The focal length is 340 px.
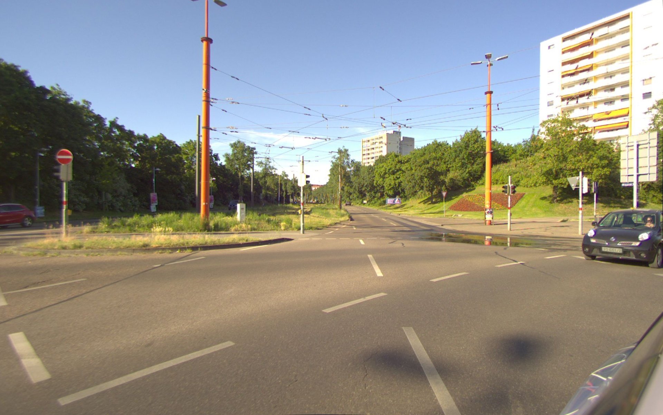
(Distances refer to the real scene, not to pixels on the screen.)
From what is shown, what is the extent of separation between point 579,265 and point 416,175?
157ft

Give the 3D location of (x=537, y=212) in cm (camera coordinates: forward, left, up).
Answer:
(4200, -2577, -103)

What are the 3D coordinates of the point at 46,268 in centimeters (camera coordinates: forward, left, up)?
(727, 594, -132)

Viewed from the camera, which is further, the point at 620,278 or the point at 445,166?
the point at 445,166

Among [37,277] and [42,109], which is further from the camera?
[42,109]

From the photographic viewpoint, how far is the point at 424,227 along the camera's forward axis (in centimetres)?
2304

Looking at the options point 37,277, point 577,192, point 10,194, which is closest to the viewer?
point 37,277

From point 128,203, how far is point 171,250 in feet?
135

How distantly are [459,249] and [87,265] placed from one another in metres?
10.5

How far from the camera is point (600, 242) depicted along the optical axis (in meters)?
9.43

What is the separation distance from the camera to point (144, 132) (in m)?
51.9

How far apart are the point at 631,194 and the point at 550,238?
43.4 meters

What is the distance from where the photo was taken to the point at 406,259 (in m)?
8.92

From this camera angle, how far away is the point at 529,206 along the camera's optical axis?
44669 millimetres

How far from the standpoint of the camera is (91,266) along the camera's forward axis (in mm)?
7544

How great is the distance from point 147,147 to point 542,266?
2073 inches

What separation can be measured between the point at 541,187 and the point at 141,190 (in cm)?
5946

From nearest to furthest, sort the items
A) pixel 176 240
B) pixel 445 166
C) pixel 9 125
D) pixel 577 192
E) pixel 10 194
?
pixel 176 240 → pixel 9 125 → pixel 10 194 → pixel 577 192 → pixel 445 166

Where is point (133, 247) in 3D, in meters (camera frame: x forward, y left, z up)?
(9.68, 5.46, -1.19)

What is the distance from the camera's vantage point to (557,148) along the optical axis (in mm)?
40618

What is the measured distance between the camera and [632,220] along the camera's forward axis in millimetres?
10703

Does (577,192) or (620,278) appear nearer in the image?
(620,278)

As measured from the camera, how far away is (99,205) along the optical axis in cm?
4149
